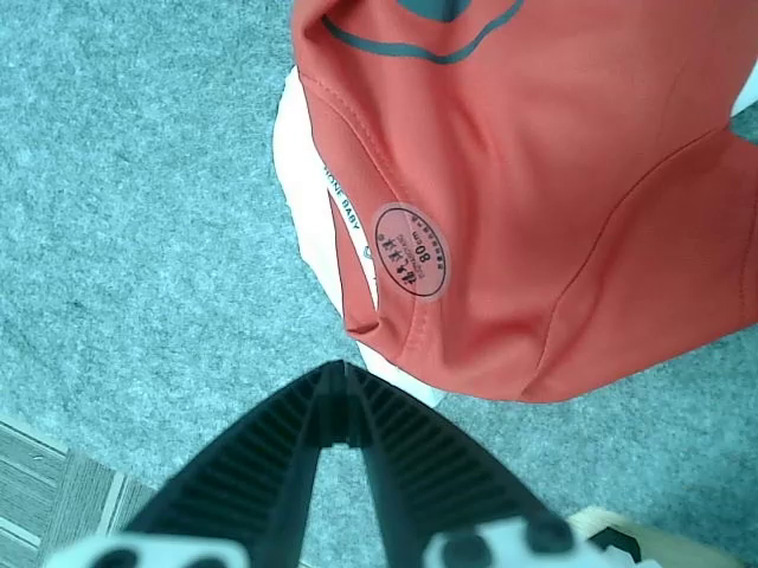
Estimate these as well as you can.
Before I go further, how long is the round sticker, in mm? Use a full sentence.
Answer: From one end to the other, the round sticker is roughly 33 millimeters.
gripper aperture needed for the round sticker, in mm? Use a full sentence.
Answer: Measured across, the round sticker comes to 22 millimeters.
